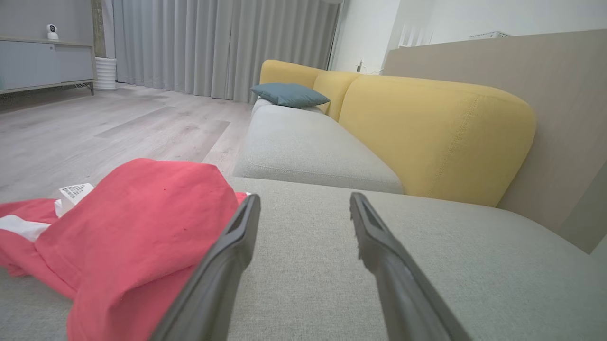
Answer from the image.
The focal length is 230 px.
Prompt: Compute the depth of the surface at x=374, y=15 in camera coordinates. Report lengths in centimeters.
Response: Around 206.4 cm.

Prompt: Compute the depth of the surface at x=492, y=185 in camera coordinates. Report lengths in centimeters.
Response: Around 74.1 cm.

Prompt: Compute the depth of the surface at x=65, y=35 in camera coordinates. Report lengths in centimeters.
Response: Around 227.0 cm.

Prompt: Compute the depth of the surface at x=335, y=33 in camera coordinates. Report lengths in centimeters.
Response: Around 339.5 cm.

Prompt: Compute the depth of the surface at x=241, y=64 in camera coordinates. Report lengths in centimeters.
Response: Around 343.7 cm.

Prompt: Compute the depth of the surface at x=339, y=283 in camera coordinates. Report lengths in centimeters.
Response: Around 28.0 cm.

